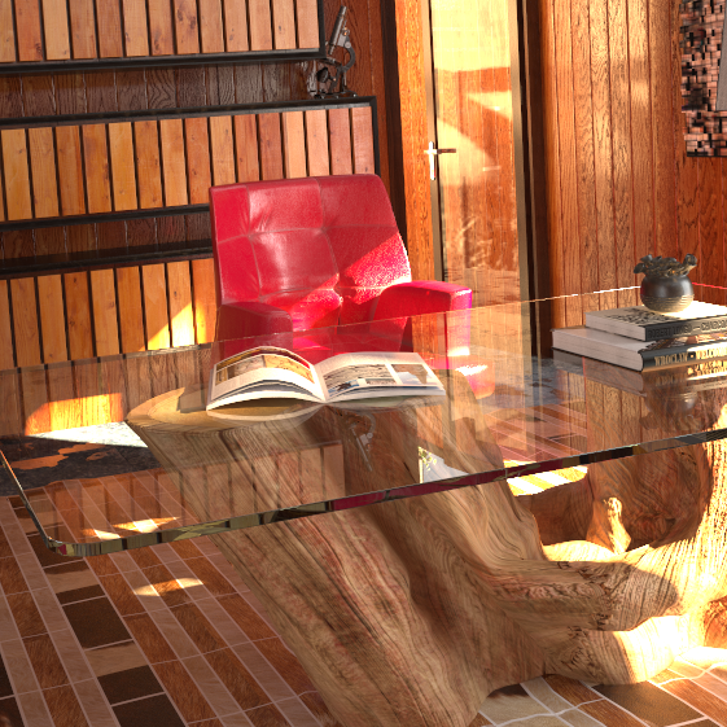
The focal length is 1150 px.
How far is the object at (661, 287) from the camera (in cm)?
229.4
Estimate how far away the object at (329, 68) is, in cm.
443.1
